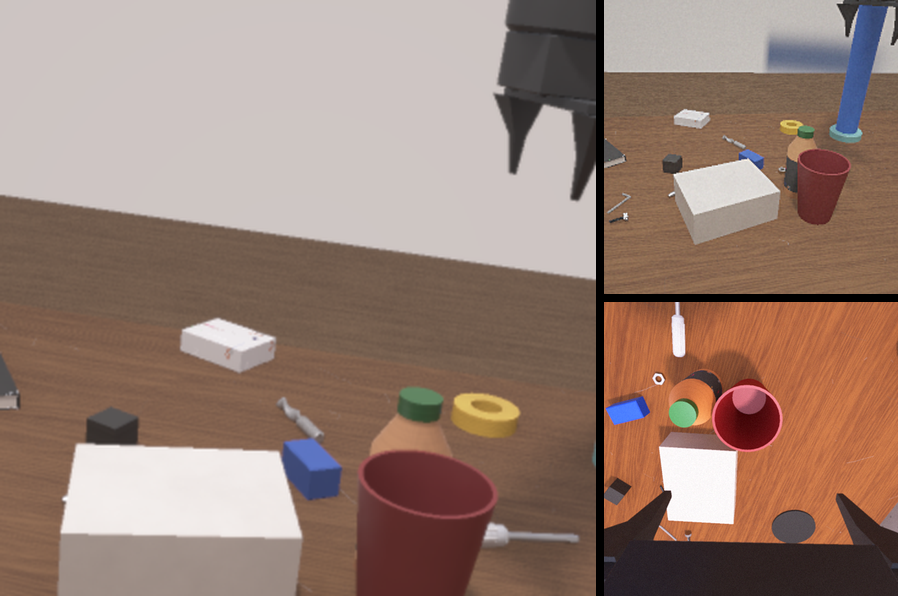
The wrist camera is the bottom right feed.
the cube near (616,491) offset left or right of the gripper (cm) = 25.5 to the left
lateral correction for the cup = left
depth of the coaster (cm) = 51.2
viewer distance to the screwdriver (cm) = 33.4
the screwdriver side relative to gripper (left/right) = left
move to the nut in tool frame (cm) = 15.6 to the left / 0.1 up / 29.4 forward
